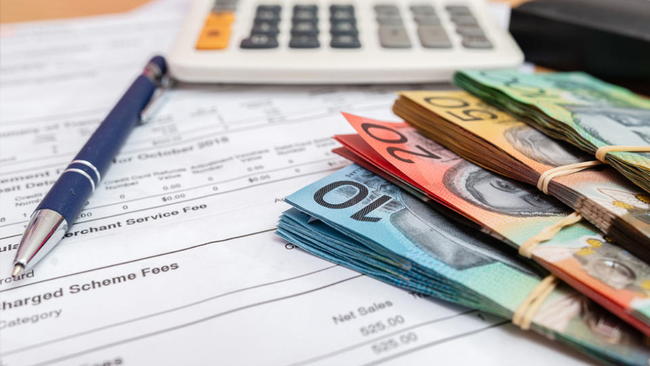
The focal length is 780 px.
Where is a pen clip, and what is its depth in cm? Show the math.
Location: (156, 100)
Opposite edges: (139, 125), (170, 77)
Span in pixels = sqrt((170 - 139)**2 + (125 - 77)**2) = 57 px
Actual span ~ 3.2 cm
Distance = focal length * actual span / span in pixels = 780 * 3.2 / 57 = 43.8 cm
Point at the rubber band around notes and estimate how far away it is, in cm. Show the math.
Location: (547, 234)
Opposite edges: (519, 253), (579, 213)
Span in pixels = sqrt((579 - 519)**2 + (253 - 213)**2) = 72 px
Actual span ~ 2.7 cm
Distance = focal length * actual span / span in pixels = 780 * 2.7 / 72 = 29.2 cm
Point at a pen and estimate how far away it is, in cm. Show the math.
Location: (87, 169)
Opposite edges: (13, 275), (164, 59)
Span in pixels = sqrt((164 - 13)**2 + (275 - 59)**2) = 264 px
Actual span ~ 11.4 cm
Distance = focal length * actual span / span in pixels = 780 * 11.4 / 264 = 33.7 cm
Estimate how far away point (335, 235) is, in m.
0.316
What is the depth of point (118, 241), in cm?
32.6
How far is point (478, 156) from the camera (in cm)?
34.4
